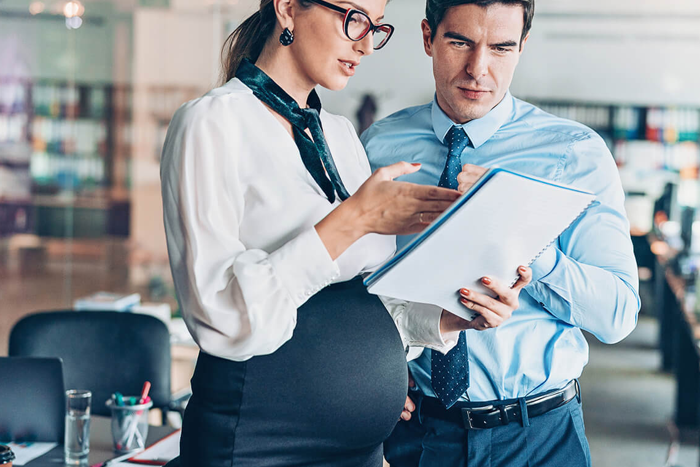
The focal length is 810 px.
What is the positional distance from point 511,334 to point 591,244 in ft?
0.81

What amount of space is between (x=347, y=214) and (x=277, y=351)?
24 cm

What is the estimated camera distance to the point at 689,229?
20.8 ft

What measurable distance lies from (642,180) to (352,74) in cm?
818

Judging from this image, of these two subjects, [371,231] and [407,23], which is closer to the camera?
[371,231]

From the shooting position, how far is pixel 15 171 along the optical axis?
5.14 meters

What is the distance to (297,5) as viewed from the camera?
1.30 metres

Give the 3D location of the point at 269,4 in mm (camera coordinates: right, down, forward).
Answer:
(-136, -385, 1365)

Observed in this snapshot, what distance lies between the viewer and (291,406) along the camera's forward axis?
122 centimetres

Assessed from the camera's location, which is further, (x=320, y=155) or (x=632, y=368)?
(x=632, y=368)

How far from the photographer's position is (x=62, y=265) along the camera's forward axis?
5.69 m

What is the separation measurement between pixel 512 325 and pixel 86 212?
15.9ft

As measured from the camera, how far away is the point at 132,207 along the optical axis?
6.42 metres

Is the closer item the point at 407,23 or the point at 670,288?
the point at 670,288

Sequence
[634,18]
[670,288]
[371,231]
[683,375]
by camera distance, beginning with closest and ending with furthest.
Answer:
[371,231], [683,375], [670,288], [634,18]

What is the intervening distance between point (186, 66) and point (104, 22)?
3.41 feet

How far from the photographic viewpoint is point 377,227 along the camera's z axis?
1160 millimetres

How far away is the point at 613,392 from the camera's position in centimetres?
601

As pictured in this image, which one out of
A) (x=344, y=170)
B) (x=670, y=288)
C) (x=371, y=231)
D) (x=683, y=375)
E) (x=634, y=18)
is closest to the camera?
(x=371, y=231)

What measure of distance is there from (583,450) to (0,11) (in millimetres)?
4555

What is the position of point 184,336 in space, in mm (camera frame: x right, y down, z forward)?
(-751, 467, 3697)

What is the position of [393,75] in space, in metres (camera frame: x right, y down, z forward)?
(0.48, -1.73, 8.84)

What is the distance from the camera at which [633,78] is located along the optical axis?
27.8 feet
